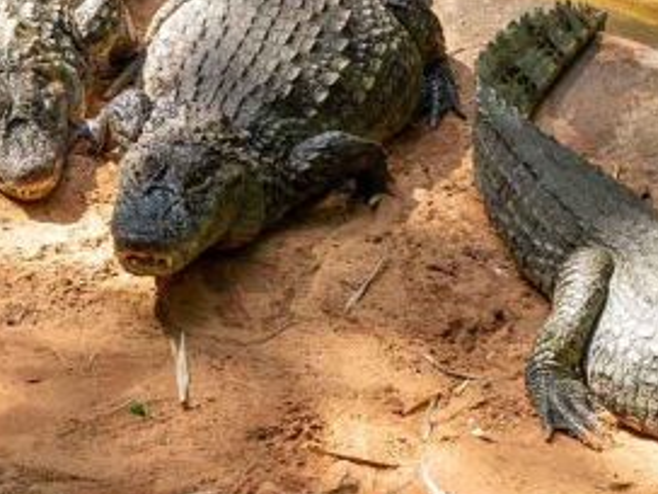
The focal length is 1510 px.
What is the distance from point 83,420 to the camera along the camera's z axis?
4354mm

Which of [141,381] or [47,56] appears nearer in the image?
[141,381]

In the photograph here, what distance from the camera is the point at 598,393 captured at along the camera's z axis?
4689mm

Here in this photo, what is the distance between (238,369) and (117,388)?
36 cm

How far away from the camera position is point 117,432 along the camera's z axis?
4.31m

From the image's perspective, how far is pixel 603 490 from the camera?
421 centimetres

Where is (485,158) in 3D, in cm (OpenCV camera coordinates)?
(57, -32, 550)

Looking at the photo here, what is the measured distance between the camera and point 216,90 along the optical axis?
19.3 feet

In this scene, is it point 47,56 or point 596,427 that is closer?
point 596,427

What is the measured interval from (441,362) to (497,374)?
179mm

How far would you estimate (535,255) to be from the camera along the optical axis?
5.13 m

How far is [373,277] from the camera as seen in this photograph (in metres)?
5.13

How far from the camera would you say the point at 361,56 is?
20.0 feet

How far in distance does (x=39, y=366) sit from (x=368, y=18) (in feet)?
7.84

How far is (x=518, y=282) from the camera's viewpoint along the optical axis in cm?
523

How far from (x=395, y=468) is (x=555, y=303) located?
3.14 feet

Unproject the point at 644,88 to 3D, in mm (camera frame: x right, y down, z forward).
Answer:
(1318, -661, 6217)

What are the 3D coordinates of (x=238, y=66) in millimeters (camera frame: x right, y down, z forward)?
(-353, -707, 5974)

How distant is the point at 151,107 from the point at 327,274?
4.10 ft

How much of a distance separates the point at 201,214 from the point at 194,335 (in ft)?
1.42
